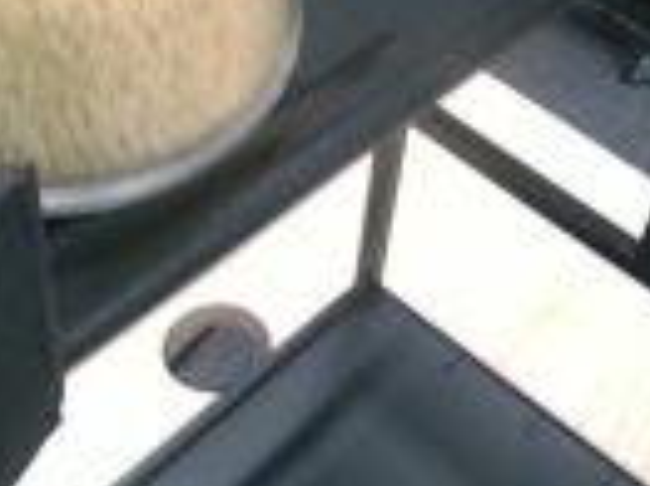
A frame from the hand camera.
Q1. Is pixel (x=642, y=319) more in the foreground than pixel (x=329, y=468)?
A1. No.

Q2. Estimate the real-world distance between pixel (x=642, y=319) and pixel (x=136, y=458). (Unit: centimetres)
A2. Around 24.4 centimeters.

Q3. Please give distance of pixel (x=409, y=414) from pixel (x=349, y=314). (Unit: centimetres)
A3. Around 5.7 centimeters.

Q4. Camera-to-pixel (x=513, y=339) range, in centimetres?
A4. Around 51.1 centimeters.

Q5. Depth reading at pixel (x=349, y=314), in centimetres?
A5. Around 50.2 centimeters.

